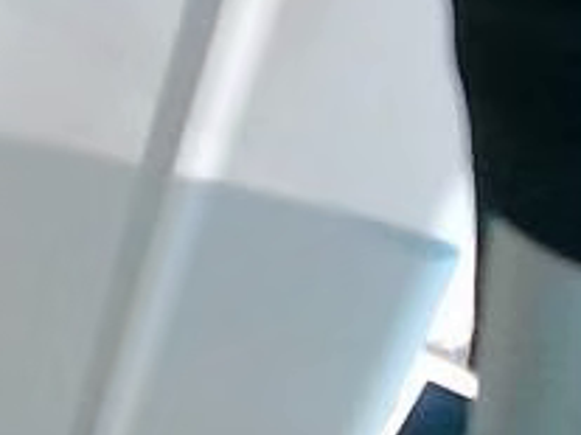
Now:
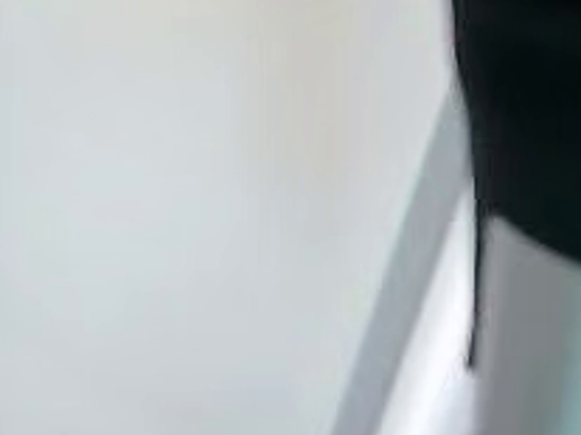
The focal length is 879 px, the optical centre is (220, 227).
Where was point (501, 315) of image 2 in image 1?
on the gripper
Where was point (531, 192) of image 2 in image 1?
on the gripper
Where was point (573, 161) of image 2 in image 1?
on the gripper
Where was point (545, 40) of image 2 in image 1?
on the gripper
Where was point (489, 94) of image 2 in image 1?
on the gripper
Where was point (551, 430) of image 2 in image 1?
on the gripper
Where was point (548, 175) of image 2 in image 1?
on the gripper
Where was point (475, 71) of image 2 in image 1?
on the gripper
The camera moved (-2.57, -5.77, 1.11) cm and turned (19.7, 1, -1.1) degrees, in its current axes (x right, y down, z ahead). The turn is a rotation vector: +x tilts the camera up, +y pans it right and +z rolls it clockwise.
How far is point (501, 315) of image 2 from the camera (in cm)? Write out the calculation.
Match in image 1: it moves with the camera, so can't triangulate
Depth by eye ≈ 7.1 cm
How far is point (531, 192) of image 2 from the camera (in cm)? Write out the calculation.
Match in image 1: it moves with the camera, so can't triangulate
Depth by eye ≈ 6.3 cm
